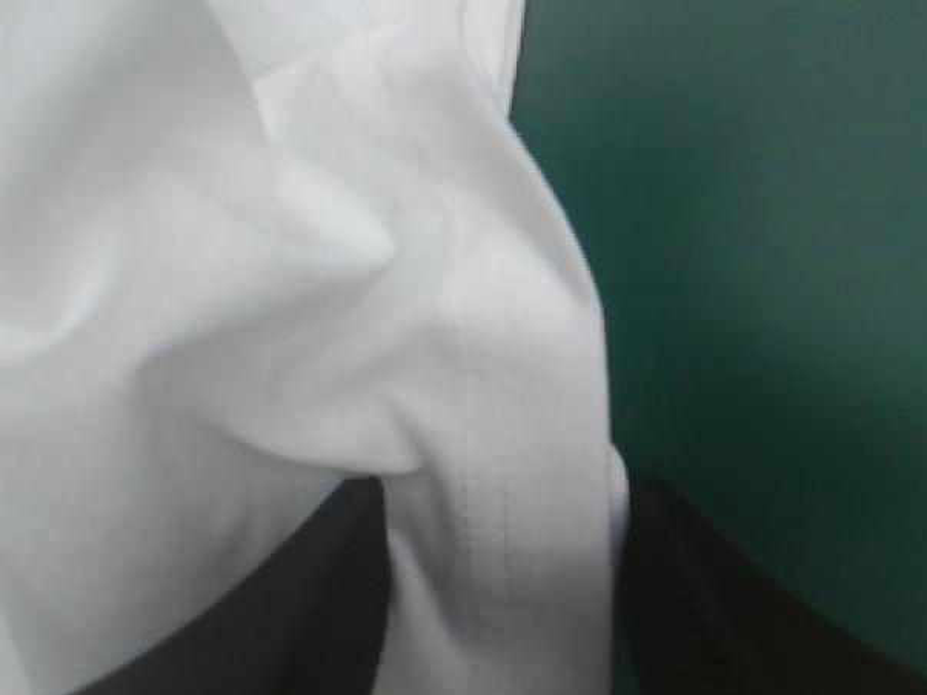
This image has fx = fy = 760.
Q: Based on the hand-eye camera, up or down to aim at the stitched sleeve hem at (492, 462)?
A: Up.
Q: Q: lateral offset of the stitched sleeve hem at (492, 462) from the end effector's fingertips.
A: Left by 0.1cm.
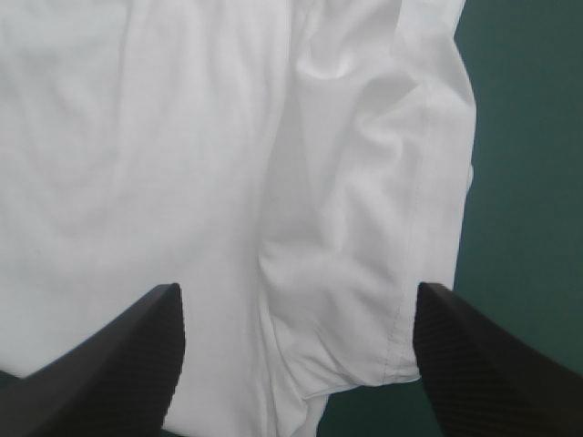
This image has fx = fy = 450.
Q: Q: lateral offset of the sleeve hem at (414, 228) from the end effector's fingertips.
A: Right by 6.1cm.
